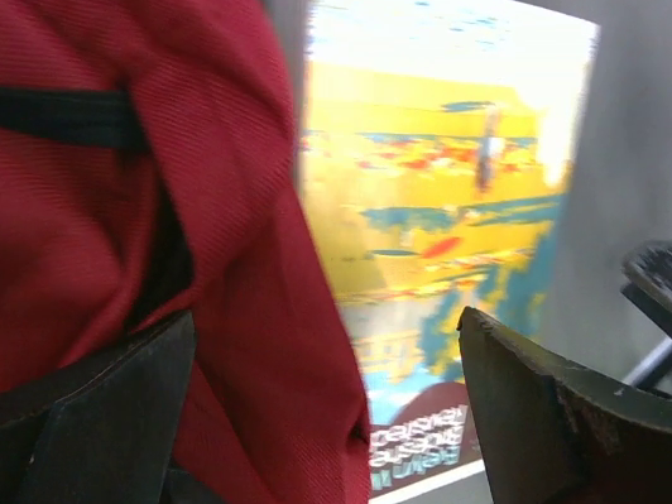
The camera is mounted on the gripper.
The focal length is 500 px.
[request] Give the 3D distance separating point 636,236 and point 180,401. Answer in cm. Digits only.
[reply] 26.3
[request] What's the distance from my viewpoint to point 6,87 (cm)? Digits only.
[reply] 10.7
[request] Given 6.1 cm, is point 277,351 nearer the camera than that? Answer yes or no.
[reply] No
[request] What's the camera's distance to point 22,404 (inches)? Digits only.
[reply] 3.0
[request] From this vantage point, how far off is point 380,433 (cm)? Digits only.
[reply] 19.0
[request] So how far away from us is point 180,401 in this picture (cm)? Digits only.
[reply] 13.5
